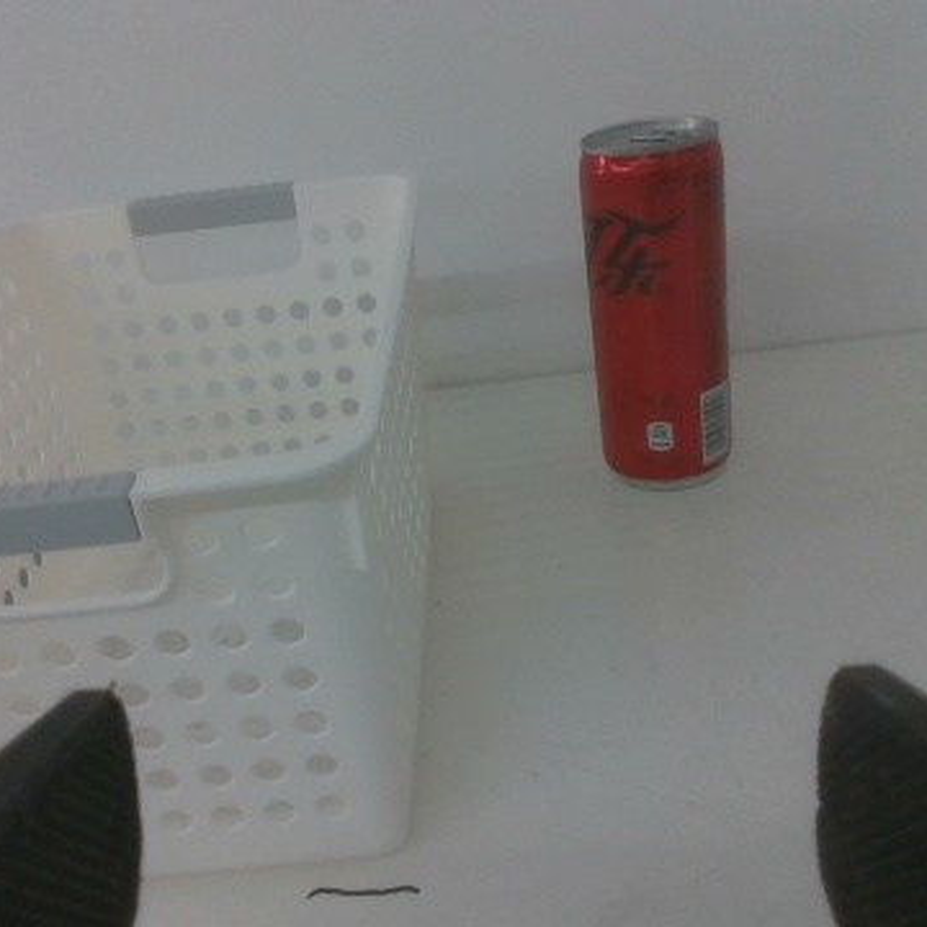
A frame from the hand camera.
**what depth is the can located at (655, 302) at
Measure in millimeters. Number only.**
454

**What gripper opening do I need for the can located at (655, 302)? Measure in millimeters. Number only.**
53

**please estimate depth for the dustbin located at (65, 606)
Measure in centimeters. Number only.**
27.1

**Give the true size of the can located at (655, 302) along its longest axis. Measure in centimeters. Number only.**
15.1

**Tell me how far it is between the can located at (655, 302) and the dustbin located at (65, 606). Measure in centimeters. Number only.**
26.8

